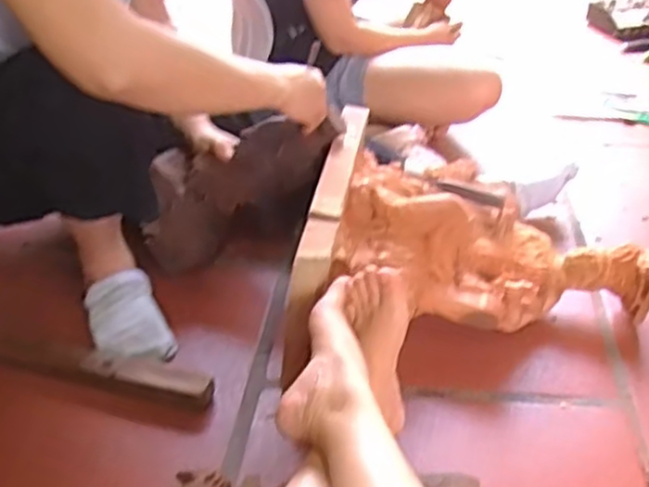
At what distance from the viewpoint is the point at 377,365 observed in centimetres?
80.3

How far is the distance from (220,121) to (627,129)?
99.0cm

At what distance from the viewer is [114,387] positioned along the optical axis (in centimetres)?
94.7

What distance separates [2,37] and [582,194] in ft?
3.31

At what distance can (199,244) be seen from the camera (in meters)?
1.14

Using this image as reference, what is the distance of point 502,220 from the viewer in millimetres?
1031

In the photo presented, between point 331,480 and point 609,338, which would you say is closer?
point 331,480

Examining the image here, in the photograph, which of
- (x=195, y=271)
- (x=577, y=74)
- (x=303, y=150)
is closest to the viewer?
(x=303, y=150)

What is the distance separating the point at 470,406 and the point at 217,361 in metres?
0.35

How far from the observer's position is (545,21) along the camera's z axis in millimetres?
2112

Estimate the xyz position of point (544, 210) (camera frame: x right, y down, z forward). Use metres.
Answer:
(0.421, -0.064, 1.303)

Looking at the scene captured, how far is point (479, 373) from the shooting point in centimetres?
98.4

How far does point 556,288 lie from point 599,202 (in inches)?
15.10

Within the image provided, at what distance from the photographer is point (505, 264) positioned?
102.1 cm

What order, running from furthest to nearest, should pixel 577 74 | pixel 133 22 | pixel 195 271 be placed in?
pixel 577 74 → pixel 195 271 → pixel 133 22

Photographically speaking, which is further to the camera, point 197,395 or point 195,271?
point 195,271

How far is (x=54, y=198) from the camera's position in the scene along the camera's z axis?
88.9cm

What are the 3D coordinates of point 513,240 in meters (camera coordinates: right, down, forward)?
(0.285, -0.004, 1.037)

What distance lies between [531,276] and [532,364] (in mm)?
127

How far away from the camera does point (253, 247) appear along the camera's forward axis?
1246mm

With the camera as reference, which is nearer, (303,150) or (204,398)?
(204,398)

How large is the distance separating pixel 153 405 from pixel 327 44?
2.695ft

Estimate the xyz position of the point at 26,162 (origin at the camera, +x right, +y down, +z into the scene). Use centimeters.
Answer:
(-32.6, -9.1, 85.1)
